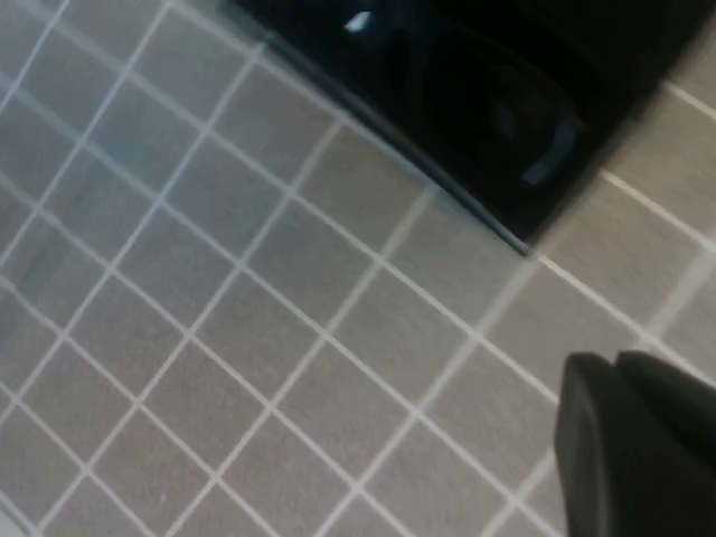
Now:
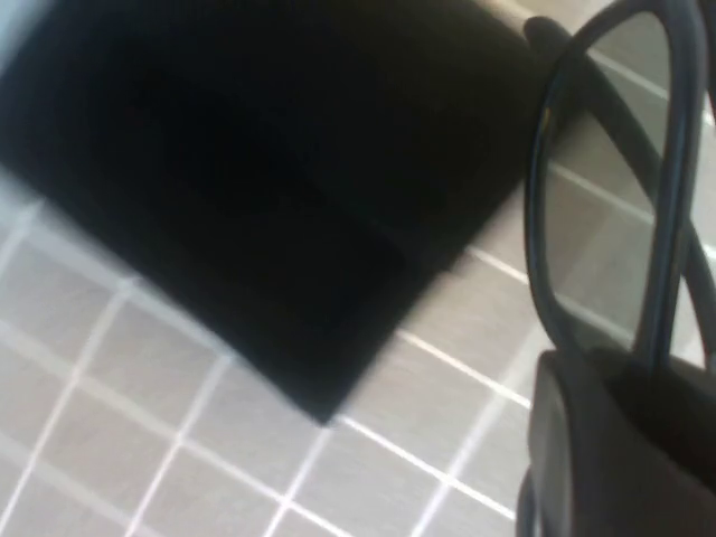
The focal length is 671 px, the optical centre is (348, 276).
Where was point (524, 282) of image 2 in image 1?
out of view
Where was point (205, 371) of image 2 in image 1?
[411, 200]
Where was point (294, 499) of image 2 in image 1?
[486, 332]
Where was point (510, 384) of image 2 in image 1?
out of view
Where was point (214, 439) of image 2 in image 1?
[410, 265]
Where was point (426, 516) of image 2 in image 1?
hidden
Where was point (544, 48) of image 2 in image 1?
out of view
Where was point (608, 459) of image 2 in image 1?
on the gripper
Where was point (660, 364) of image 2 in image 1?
on the gripper
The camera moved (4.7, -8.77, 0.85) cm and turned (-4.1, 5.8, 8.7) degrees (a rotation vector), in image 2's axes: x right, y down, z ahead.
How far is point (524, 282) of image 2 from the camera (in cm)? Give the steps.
In image 1: out of view, so can't triangulate
Depth by eye ≈ 24.5 cm
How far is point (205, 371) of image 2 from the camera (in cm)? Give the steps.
In image 1: (411, 200)
Lens distortion: small
Corrected for the turn = (411, 200) rotated by (4.1, -5.8, -8.7) degrees = (327, 148)
Shift in y = 148 - 371 = -223 px
Pixels from centre = 148 - 276 = -128 px
Depth = (focal length * move down - pixels from centre * move ahead) / shift = (671 * (-8.77) - (-128) * 0.85) / (-223) = (-5884.67 - (-108.8)) / (-223) = -5775.87 / (-223) = 25.9 cm
